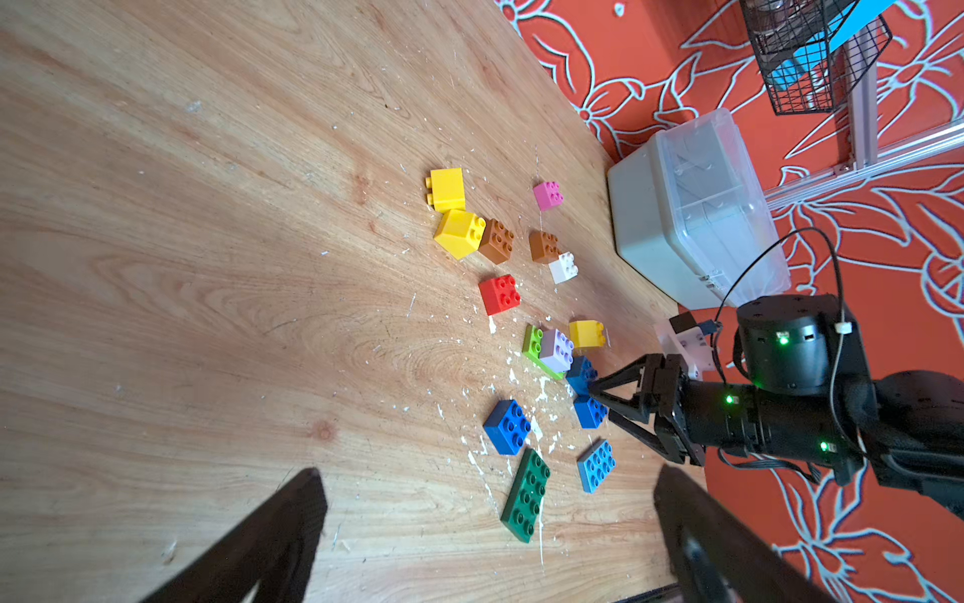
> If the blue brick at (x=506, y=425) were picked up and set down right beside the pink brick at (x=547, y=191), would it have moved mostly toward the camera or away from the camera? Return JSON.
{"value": "away from the camera"}
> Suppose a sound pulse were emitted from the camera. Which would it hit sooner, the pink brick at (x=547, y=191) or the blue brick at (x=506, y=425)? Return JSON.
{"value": "the blue brick"}
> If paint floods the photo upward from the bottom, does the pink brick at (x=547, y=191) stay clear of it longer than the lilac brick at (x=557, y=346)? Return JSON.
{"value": "yes"}
